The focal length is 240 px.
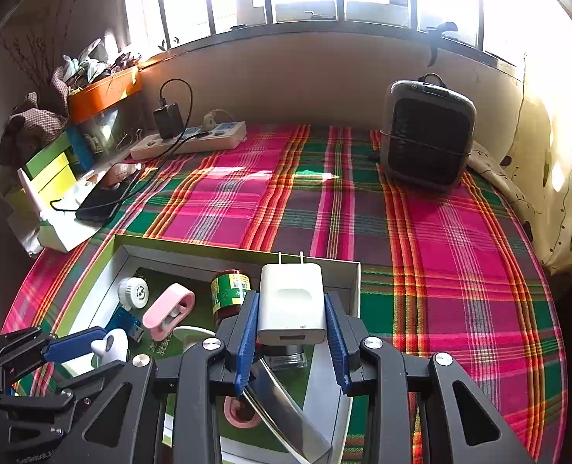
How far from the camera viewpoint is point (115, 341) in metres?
0.113

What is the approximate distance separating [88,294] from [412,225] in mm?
338

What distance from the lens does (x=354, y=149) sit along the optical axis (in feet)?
1.150

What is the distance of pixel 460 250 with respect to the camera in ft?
0.645

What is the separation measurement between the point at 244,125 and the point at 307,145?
13.3 cm

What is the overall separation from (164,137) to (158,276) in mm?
333

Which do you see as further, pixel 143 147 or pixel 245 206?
pixel 143 147

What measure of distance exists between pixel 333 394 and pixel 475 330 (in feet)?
0.420

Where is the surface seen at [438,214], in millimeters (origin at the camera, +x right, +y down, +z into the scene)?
(176, -21, 236)

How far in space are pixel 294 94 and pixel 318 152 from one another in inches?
6.90

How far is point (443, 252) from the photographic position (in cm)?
19.7

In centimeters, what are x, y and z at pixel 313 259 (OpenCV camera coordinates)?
(1.9, 1.9, 16.3)

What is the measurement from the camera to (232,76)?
0.425 m

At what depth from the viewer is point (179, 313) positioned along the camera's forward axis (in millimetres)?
169

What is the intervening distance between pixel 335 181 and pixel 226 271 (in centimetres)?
18.3

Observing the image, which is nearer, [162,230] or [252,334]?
[252,334]

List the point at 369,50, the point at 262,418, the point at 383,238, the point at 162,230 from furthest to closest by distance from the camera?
the point at 369,50, the point at 162,230, the point at 383,238, the point at 262,418

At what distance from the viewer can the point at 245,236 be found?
0.233m

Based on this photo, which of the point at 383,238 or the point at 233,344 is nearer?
the point at 233,344

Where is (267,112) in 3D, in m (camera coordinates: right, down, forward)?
(-0.041, -0.256, 0.463)

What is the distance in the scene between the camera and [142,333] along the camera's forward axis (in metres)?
0.155

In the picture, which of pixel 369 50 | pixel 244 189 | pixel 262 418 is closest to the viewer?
pixel 262 418

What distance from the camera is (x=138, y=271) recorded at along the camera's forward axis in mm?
209
